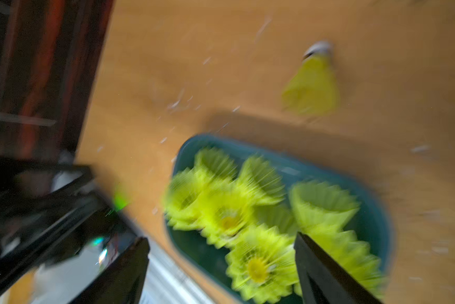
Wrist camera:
finger-to-packed shuttlecocks near (x=234, y=215) gap:
13 cm.
